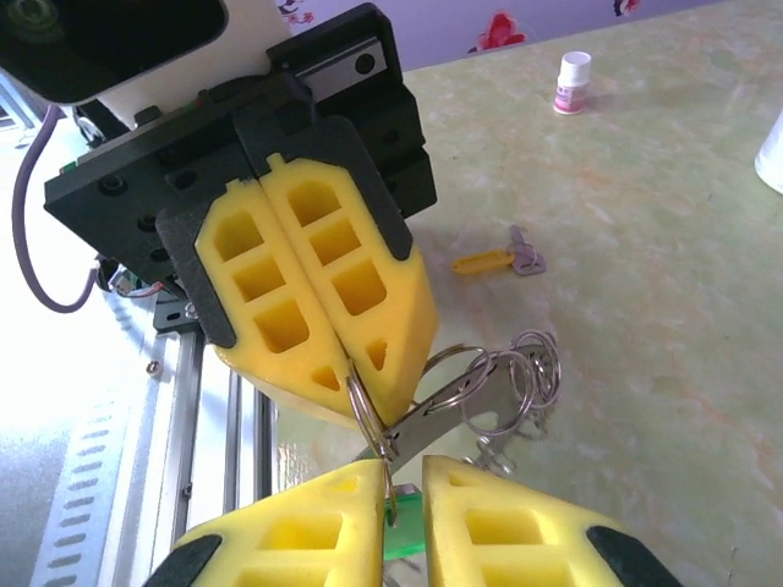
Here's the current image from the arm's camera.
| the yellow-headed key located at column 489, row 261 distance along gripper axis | 10.7 inches. |
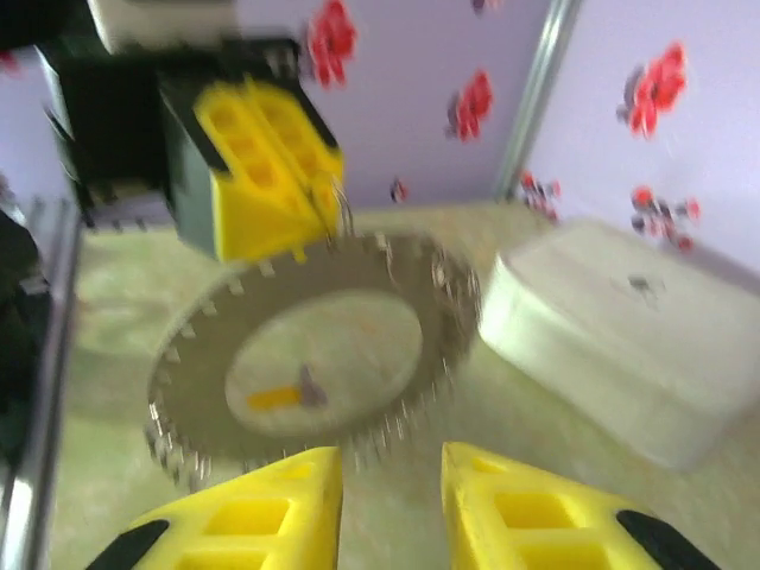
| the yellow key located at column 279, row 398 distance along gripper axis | 10.4 inches. |
